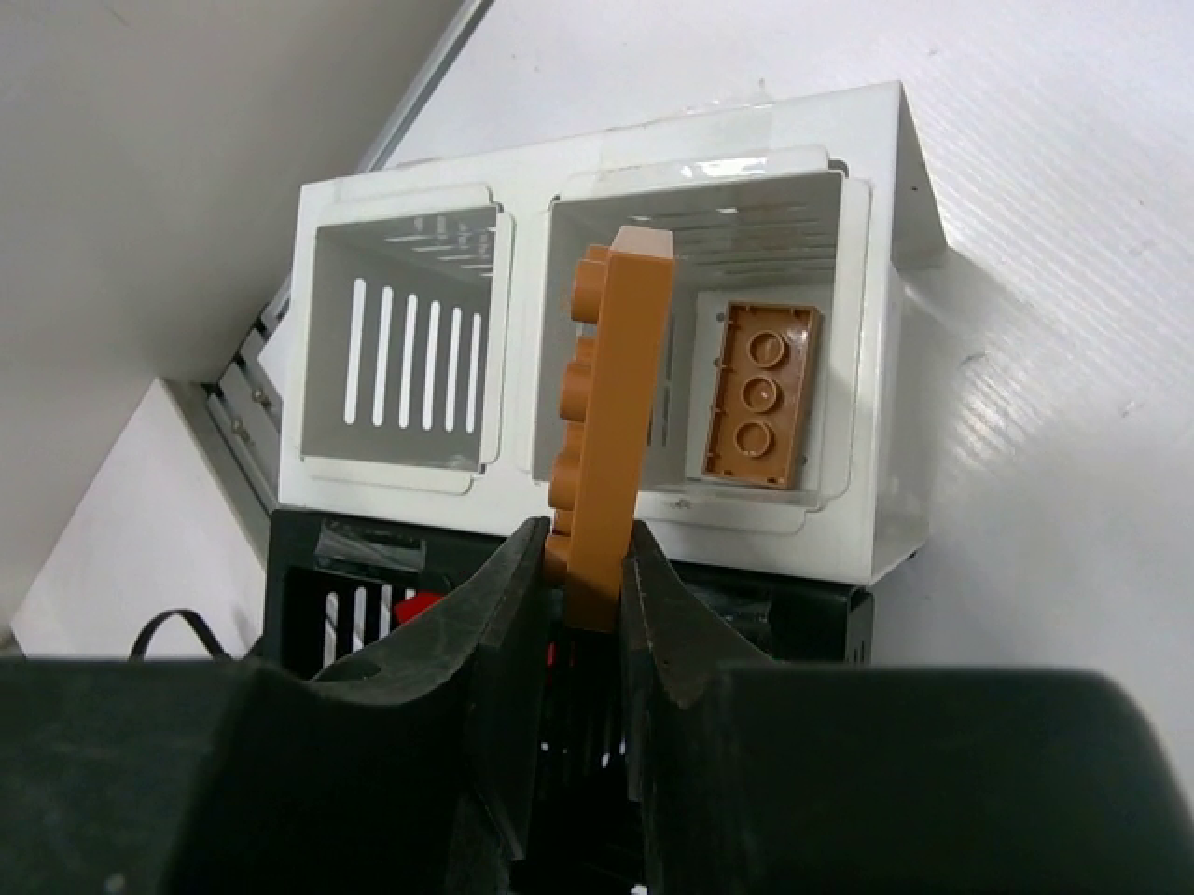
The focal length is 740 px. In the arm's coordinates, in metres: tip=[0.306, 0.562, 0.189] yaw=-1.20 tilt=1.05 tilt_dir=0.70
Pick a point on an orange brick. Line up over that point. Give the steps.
Orange brick: at (614, 401)
Spot straight below the gripper: (799, 523)
Gap right in the picture ≈ 0.026 m, ignoring height (the point only appears left of the landing spot because of the viewpoint)
Gap up in the picture ≈ 0.021 m
Picture right, in the arm's axes = (cos(yaw), sin(yaw)) = (cos(-1.20), sin(-1.20)) = (0.362, -0.932)
Picture up, in the arm's axes = (-sin(yaw), cos(yaw)) = (0.932, 0.362)
Move = gap right × picture right + gap up × picture up = 0.026 × (0.362, -0.932) + 0.021 × (0.932, 0.362) = (0.029, -0.017) m
Goal = tip + move = (0.306, 0.562) + (0.029, -0.017) = (0.335, 0.545) m
Length of the move = √(0.029² + (-0.017)²) = 0.034 m
Lined up to begin with (within 0.02 m)? 0.034 ≥ 0.02, so no
